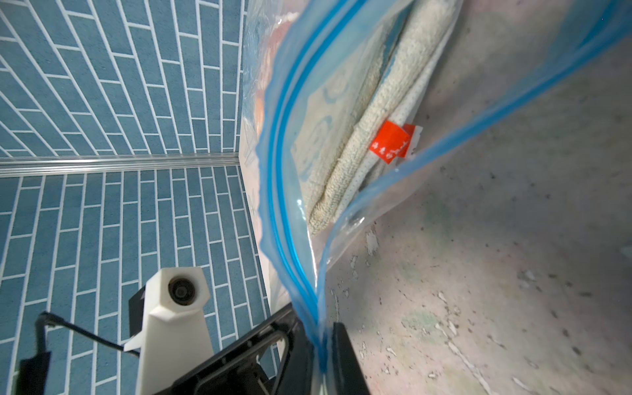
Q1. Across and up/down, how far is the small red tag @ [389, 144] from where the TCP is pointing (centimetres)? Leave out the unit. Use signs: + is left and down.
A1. (-3.7, -6.2)

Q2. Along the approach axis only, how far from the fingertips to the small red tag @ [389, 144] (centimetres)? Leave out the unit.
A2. 5.7

